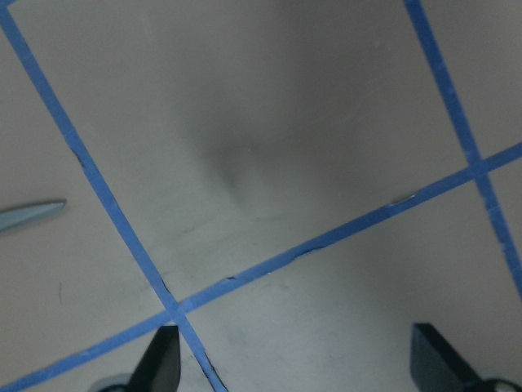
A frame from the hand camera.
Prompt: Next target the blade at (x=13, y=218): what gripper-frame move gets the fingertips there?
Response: left: 18 centimetres / up: 3 centimetres / forward: 9 centimetres

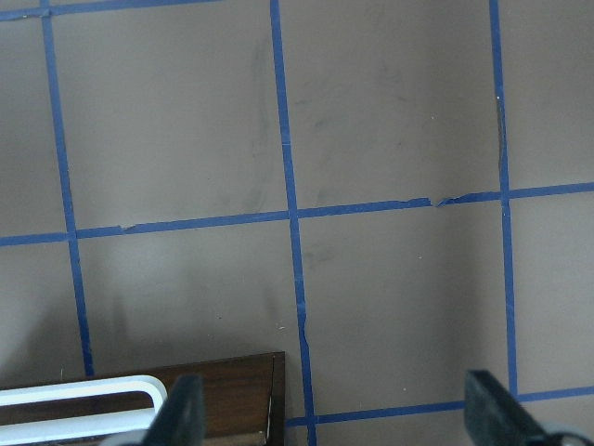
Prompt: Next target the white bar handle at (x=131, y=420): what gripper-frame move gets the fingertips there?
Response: left: 14 centimetres / down: 11 centimetres / forward: 16 centimetres

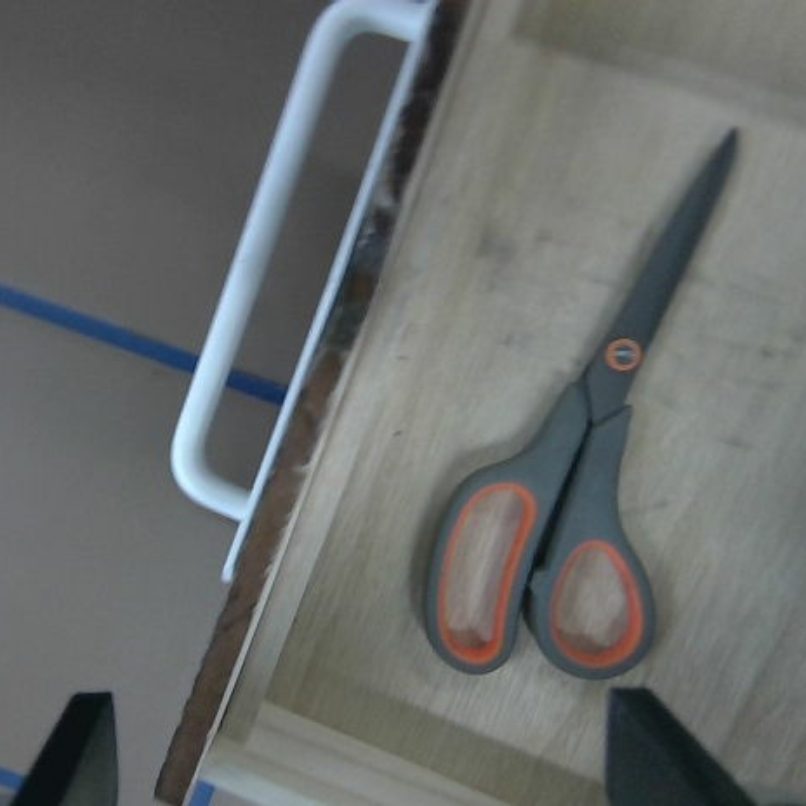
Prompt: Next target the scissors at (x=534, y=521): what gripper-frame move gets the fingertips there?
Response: right: 8 centimetres / up: 1 centimetre / forward: 14 centimetres

